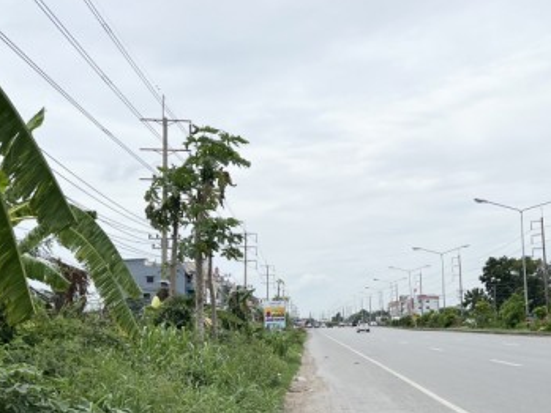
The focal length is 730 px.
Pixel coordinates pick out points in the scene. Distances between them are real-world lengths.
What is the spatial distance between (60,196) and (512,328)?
55221 millimetres

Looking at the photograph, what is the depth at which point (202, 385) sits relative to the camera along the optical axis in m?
11.3

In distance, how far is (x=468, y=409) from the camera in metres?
11.0

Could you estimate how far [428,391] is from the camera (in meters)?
13.9

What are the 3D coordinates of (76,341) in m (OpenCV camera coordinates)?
(-2.71, 1.86, 10.38)

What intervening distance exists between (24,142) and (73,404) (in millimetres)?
2665

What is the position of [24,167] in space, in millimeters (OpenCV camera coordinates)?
(-1650, -249, 5124)

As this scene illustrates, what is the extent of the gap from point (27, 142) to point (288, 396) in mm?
11058

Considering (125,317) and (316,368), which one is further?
(316,368)

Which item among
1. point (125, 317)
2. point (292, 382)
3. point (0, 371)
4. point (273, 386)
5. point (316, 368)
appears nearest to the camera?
point (0, 371)

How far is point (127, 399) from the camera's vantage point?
762cm

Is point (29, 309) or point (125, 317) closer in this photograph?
point (29, 309)

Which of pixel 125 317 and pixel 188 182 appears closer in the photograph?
pixel 125 317

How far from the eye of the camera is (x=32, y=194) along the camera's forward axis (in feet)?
17.1

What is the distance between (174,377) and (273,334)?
64.6ft

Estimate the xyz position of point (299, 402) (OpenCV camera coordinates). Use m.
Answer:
(0.45, 3.78, 13.96)

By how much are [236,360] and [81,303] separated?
306 centimetres

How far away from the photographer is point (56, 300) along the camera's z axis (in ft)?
50.4

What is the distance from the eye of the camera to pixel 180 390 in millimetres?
9219

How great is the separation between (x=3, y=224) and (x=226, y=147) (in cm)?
1064

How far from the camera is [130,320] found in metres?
8.55

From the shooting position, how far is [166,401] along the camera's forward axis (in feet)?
26.2

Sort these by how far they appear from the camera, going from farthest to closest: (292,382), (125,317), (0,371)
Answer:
1. (292,382)
2. (125,317)
3. (0,371)
